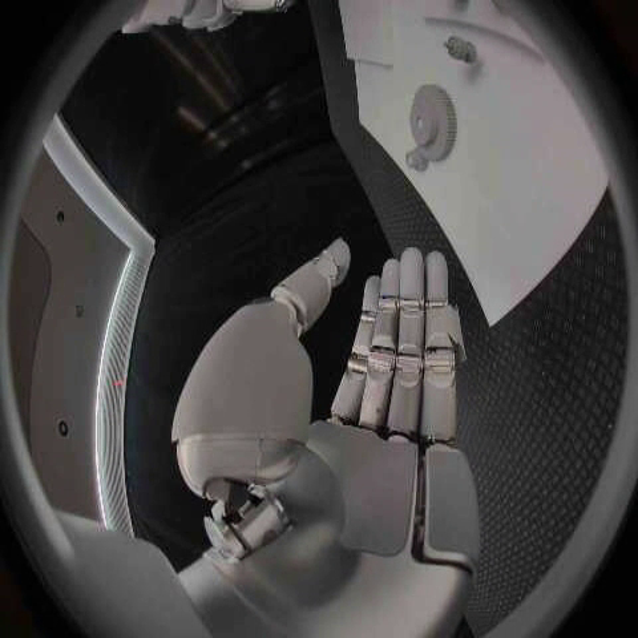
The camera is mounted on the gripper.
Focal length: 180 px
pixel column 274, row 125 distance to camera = 33.4 inches.
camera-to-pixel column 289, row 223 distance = 34.5 inches.
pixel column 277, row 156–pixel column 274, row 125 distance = 6.8 inches.
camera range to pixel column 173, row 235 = 43.8 inches.
